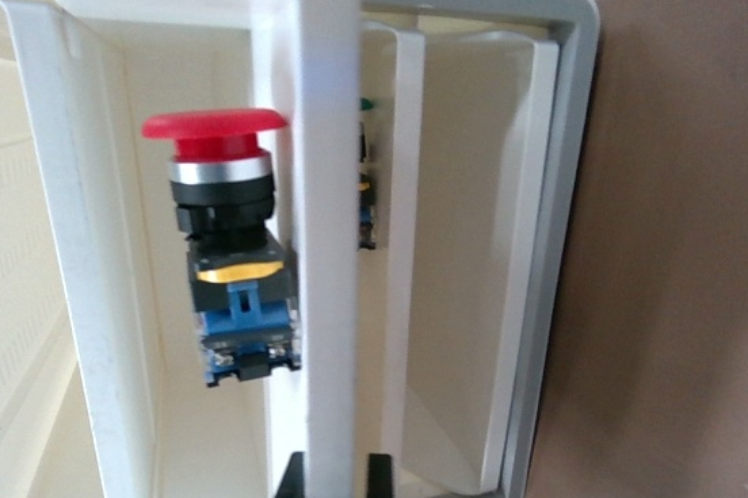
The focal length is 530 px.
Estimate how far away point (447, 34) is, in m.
0.236
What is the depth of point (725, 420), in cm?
19.0
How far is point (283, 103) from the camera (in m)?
0.148
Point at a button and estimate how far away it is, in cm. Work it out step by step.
Location: (221, 245)
Edges: (213, 112), (239, 379)
Size in the image = √((239 − 213)² + (379 − 112)²) = 268 px
True size ≈ 8.0 cm
Depth = focal length × true size ÷ size in the image = 530 × 8.0 ÷ 268 = 15.8 cm
